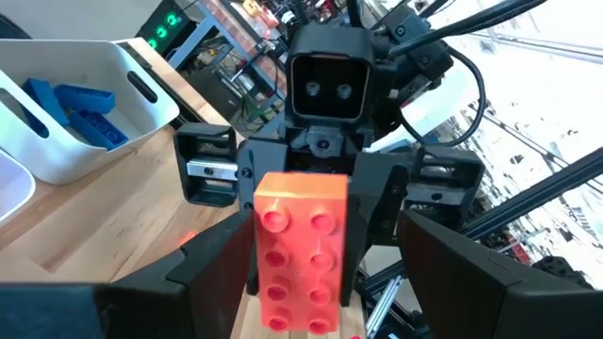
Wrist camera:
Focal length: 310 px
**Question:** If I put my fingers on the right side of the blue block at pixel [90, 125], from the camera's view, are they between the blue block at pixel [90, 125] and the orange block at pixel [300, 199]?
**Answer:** yes

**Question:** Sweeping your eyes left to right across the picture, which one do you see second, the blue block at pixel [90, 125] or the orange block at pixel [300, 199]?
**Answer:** the orange block

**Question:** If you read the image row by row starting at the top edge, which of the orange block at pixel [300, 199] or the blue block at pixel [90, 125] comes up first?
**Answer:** the blue block

